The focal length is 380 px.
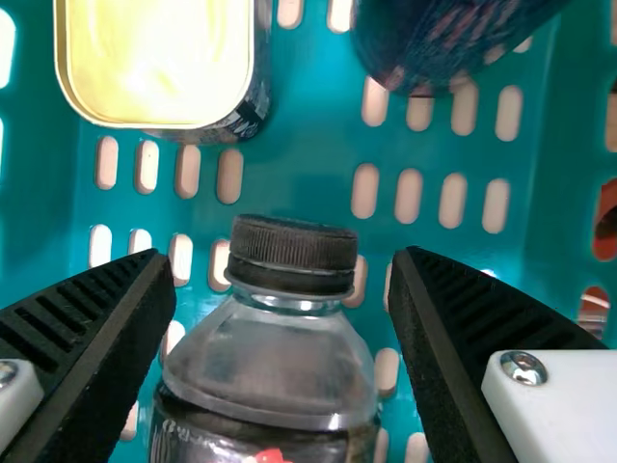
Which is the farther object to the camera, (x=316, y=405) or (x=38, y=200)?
(x=38, y=200)

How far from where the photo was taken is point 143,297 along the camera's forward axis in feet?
0.314

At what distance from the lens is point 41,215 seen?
5.75 inches

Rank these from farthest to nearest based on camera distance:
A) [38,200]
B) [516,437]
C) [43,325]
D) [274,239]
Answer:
[38,200] → [274,239] → [43,325] → [516,437]

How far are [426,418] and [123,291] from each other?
0.261ft

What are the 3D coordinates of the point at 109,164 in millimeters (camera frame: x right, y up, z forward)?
(-84, 26, 158)

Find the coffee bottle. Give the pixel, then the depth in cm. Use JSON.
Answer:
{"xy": [276, 363], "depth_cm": 9.9}

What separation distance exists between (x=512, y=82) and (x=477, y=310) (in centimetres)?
10.6

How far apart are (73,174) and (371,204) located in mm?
125

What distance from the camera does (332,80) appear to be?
151 mm

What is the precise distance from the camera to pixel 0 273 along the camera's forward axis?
134 millimetres

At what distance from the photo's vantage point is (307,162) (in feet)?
0.506

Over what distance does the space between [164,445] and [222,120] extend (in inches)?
3.49

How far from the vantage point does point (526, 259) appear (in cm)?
15.0

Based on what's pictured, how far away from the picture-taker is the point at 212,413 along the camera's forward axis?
0.092m

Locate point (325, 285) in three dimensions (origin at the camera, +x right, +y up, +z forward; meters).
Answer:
(0.005, -0.017, 0.105)

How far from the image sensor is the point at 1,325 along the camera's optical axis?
0.257 feet

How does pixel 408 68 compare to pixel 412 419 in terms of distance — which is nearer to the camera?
pixel 408 68
